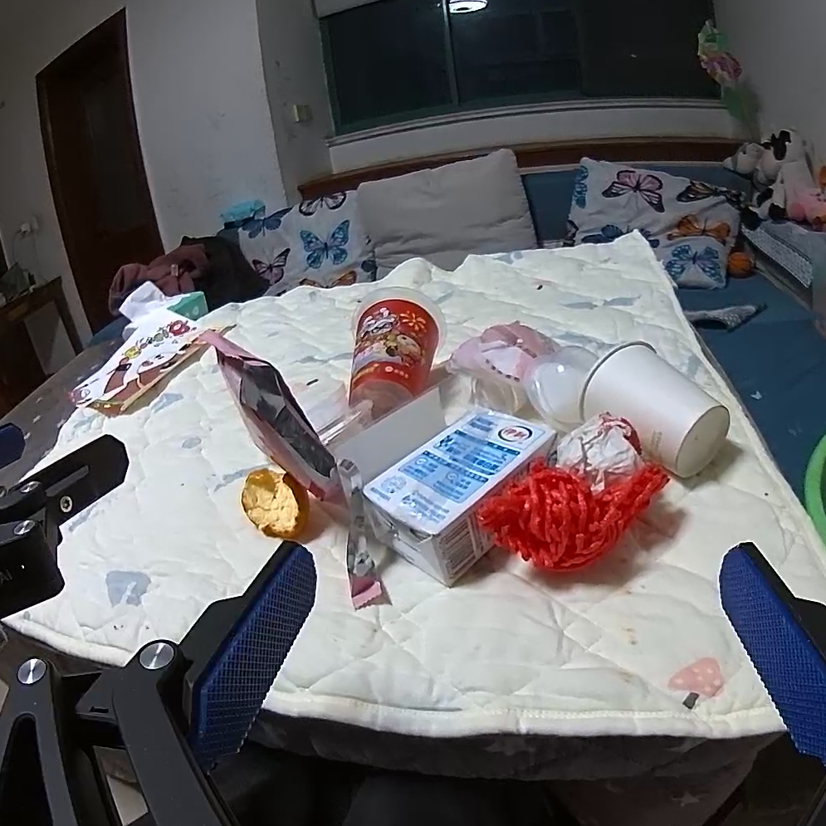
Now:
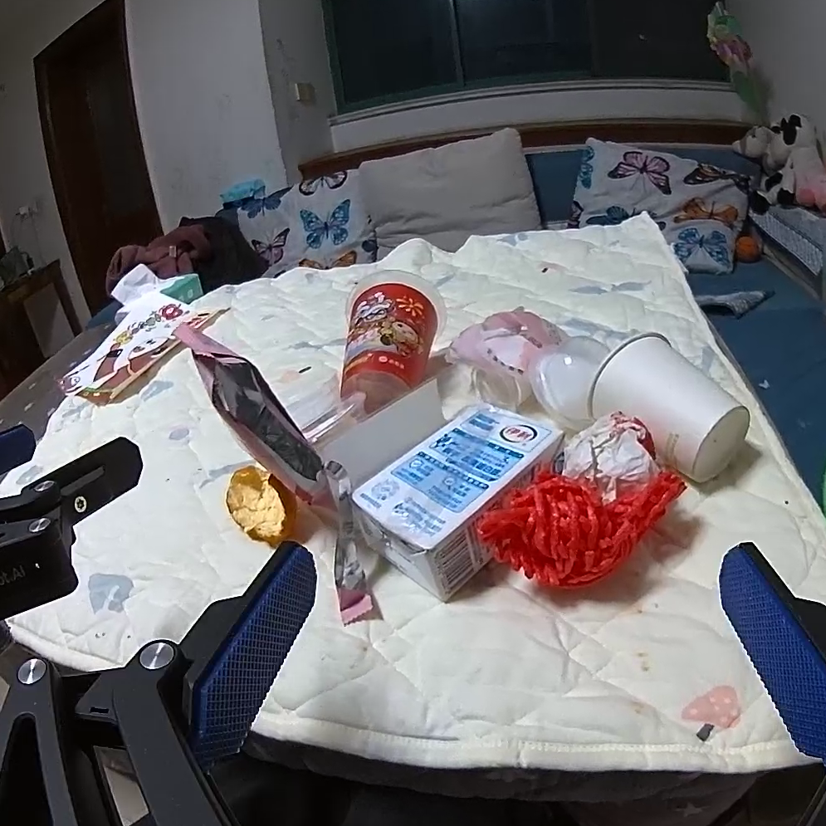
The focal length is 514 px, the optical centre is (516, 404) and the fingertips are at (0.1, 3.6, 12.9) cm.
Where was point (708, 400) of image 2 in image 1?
[691, 402]
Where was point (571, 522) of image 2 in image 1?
[562, 507]
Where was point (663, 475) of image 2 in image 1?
[647, 468]
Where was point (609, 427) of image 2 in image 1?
[597, 426]
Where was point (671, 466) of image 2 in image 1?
[655, 460]
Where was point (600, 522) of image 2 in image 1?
[589, 508]
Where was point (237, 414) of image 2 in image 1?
[260, 414]
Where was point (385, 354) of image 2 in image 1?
[391, 365]
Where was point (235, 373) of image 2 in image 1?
[256, 376]
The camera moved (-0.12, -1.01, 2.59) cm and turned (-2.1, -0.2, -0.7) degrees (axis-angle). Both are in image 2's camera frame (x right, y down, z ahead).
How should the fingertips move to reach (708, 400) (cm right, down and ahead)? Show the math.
Match in image 1: (691, 402)
Lens distortion: too large to triangulate
Depth by eye ≈ 27.3 cm
Right of the camera ≈ 10.7 cm
Down from the camera ≈ -0.2 cm
From the fingertips = (right, down, depth) - fingertips = (10.7, -0.2, 27.3) - (0.1, 3.6, 12.9) = (10.6, -3.8, 14.4) cm
If I closed now, would that point be between the fingertips? no
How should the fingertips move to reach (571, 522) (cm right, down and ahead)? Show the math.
Match in image 1: (562, 507)
Lens distortion: small
Corrected for the turn = (562, 507) rotated by (2.1, 0.2, 0.7) degrees = (562, 488)
Disparity in y = 488 - 522 = -34 px
Pixels from centre = 488 - 404 = 84 px
Depth = (focal length × move down - pixels from centre × move ahead) / disparity = (514 × (-1.01) - 84 × 2.59) / (-34) = (-519.14 - 217.56) / (-34) = -736.7 / (-34) = 21.7 cm
Right of the camera = (x - centre x) × depth / focal length = (571 - 516) × 21.7 / 514 = 2.3 cm
Down from the camera = (y - centre y) × depth / focal length = (522 - 404) × 21.7 / 514 = 5.0 cm
From the fingertips = (right, down, depth) - fingertips = (2.3, 5.0, 21.7) - (0.1, 3.6, 12.9) = (2.2, 1.4, 8.8) cm
If I closed now, would that point be between the fingertips? no
